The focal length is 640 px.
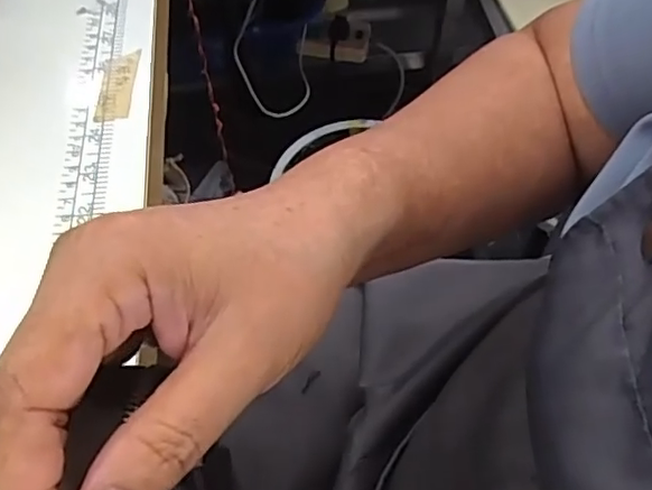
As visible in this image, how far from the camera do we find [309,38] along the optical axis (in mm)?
1034

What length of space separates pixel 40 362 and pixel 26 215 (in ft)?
0.602

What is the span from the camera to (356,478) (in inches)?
15.31

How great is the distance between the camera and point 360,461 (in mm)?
392

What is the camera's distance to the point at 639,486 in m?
0.196

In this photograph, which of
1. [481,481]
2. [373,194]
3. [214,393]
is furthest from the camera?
[481,481]

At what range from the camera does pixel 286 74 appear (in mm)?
1069

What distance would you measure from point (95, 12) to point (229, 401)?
0.305m

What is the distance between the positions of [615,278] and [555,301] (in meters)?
0.031

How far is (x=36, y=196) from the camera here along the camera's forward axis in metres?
0.319

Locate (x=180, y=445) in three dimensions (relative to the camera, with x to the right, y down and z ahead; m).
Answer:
(-0.037, 0.050, 0.168)

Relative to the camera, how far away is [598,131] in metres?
0.303

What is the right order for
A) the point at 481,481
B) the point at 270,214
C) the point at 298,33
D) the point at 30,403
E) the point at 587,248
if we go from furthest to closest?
the point at 298,33
the point at 481,481
the point at 587,248
the point at 270,214
the point at 30,403

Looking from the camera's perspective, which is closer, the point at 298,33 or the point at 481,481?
the point at 481,481

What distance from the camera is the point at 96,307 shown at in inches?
6.26

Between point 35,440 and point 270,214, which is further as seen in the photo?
point 270,214

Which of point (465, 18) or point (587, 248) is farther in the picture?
point (465, 18)

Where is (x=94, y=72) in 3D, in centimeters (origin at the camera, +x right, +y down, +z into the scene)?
(-13.1, -9.8, 36.1)

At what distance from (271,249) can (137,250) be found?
0.037 meters

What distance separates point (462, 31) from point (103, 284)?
3.243ft

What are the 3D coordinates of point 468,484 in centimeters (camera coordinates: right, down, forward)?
(6.6, 11.0, 30.5)

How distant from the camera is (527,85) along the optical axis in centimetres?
30.5

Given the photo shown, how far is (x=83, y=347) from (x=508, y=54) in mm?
260
